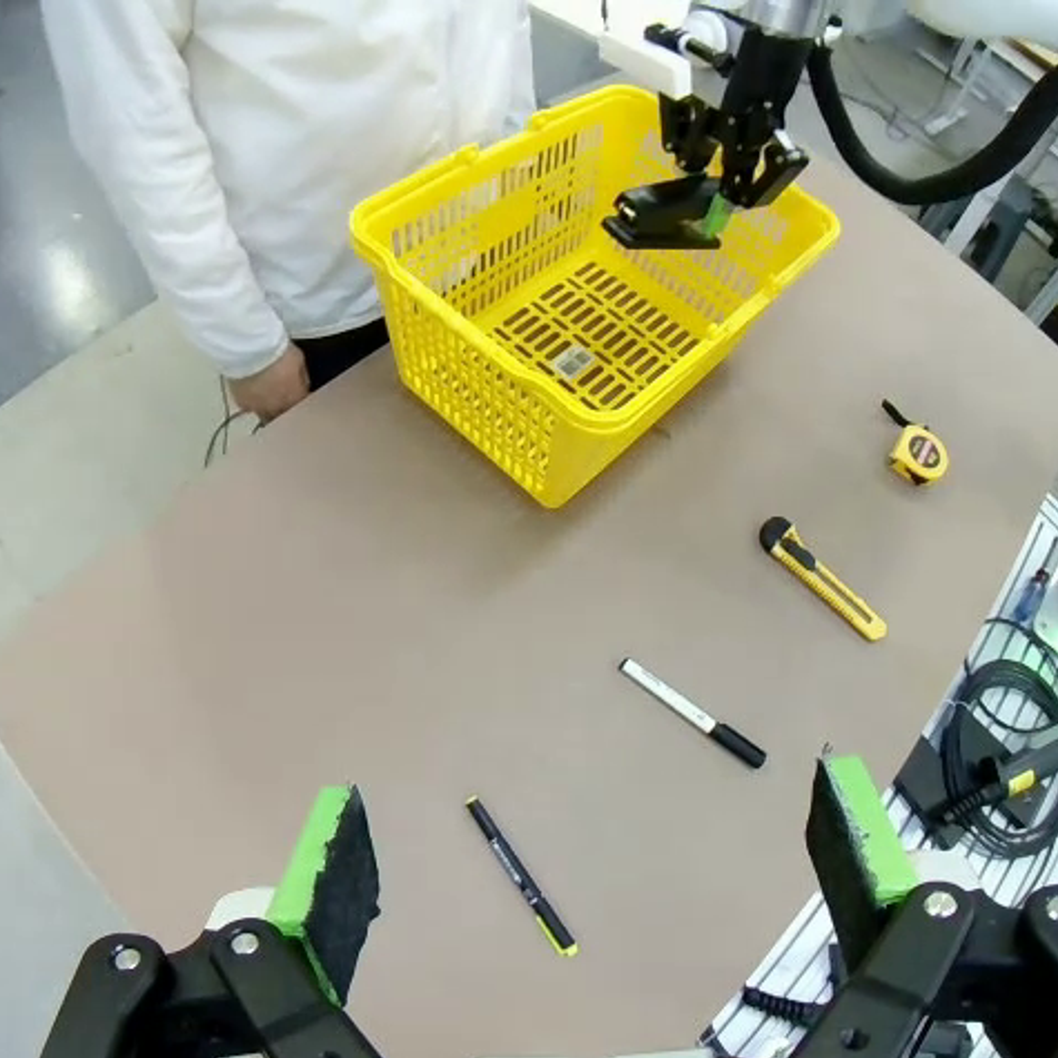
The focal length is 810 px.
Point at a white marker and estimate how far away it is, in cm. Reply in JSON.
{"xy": [691, 711], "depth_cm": 61.0}
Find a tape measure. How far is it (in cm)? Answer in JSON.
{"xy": [914, 453], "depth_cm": 74.9}
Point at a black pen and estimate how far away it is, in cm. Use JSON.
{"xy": [522, 880], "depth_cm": 53.7}
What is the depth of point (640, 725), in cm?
60.7
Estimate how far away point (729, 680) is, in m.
0.634
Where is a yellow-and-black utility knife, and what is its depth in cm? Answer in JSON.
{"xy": [823, 580], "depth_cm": 67.8}
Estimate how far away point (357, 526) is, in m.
0.643
